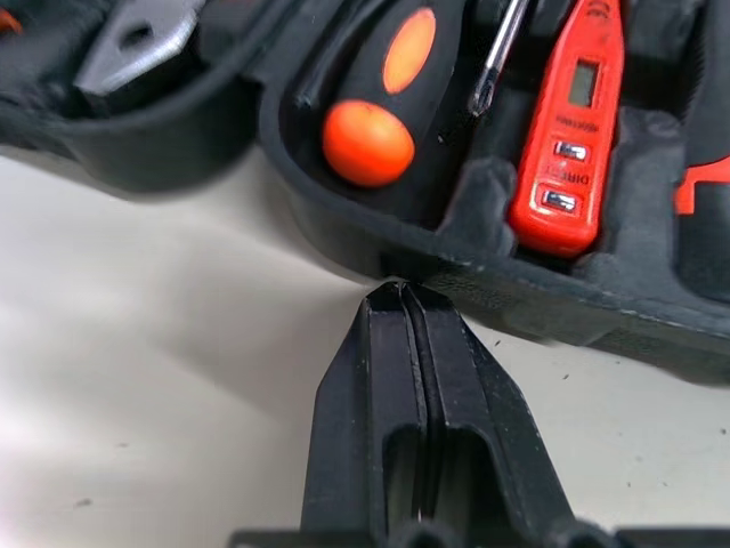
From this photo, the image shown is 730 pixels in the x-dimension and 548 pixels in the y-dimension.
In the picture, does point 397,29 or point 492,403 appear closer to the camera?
point 492,403

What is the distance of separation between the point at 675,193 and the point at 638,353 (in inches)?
1.35

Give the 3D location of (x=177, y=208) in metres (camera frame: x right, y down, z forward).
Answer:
(-0.045, -0.016, 0.109)

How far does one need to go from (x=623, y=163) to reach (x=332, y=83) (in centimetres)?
6.5

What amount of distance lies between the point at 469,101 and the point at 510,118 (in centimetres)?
1.1

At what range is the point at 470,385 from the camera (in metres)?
0.064

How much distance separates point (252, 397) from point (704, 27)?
0.139 m

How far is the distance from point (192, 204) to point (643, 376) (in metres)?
0.110

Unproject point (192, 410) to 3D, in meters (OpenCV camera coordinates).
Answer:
(-0.035, 0.027, 0.091)

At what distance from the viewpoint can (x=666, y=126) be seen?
0.100 metres

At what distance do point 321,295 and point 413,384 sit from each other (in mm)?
42

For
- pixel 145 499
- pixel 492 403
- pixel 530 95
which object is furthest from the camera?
pixel 530 95

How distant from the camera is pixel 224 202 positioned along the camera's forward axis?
10.9cm

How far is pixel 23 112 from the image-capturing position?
9.1 cm

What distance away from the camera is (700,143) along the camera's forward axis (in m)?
0.098

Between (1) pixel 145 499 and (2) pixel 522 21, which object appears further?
(2) pixel 522 21

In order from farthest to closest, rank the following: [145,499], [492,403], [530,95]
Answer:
[530,95]
[145,499]
[492,403]

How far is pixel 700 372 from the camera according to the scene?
0.298ft

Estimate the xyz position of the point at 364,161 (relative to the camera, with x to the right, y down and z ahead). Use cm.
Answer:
(0.0, -2.4, 9.3)

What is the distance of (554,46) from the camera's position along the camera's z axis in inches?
4.28

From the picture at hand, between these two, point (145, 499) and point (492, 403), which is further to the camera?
point (145, 499)

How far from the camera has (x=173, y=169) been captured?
0.104 metres

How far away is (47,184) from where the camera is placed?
11.2 centimetres
